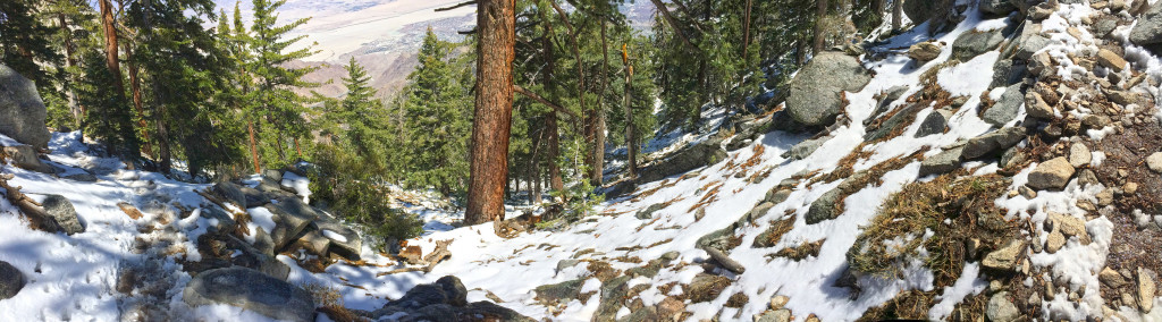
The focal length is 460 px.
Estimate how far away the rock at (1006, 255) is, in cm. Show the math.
Opposite edges: (982, 267), (1027, 243)
True size ≈ 30.8 cm
Size in pixels = √((1027 - 982)² + (267 - 243)²) = 51 px
Depth = focal length · true size / size in pixels = 460 · 30.8 / 51 = 277.8 cm
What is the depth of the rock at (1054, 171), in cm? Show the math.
Opposite edges: (1028, 173), (1075, 173)
True size ≈ 30.9 cm
Size in pixels = 1075 - 1028 = 47 px
Depth = focal length · true size / size in pixels = 460 · 30.9 / 47 = 302.4 cm
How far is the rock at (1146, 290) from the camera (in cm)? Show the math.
Opposite edges: (1146, 269), (1146, 313)
True size ≈ 22.3 cm
Size in pixels = 313 - 269 = 44 px
Depth = focal length · true size / size in pixels = 460 · 22.3 / 44 = 233.1 cm
